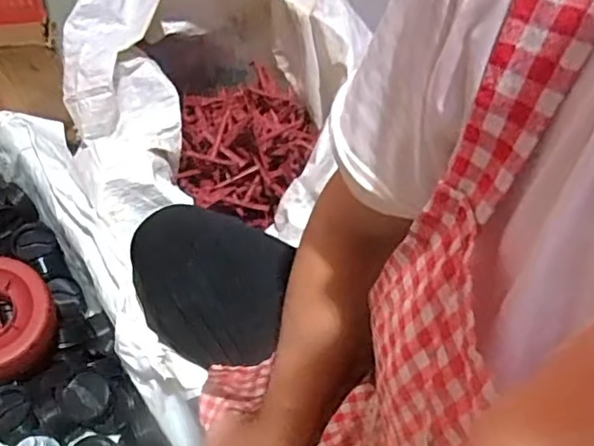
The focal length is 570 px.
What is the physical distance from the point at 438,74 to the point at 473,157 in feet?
0.12

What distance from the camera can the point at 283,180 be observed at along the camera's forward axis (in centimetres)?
76.7

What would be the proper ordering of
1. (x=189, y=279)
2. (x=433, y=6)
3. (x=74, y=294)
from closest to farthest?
(x=433, y=6) → (x=189, y=279) → (x=74, y=294)

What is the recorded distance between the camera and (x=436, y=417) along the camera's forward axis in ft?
0.85

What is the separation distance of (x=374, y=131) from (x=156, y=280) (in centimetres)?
29.2

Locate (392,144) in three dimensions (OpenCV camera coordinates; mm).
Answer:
(44, -36, 318)

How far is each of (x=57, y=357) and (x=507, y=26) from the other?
65.8 cm

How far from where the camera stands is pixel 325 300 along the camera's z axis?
429mm

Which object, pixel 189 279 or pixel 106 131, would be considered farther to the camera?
pixel 106 131

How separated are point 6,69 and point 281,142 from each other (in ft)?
1.39

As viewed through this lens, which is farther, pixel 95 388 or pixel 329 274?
pixel 95 388

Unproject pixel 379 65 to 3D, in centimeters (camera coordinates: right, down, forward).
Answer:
(3.5, -7.2, 30.8)

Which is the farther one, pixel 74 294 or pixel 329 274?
pixel 74 294

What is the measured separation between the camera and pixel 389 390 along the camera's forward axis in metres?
0.31

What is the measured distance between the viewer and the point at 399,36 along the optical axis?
292 mm

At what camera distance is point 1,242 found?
0.80 metres

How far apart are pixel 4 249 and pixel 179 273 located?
16.45 inches

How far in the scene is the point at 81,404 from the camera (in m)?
0.63

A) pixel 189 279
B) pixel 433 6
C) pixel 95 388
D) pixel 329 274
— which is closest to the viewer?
pixel 433 6

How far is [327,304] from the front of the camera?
1.406ft

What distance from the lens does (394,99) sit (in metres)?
0.31

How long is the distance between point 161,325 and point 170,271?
0.178 feet

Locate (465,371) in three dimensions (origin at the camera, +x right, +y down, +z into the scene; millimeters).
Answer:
(64, 60, 236)
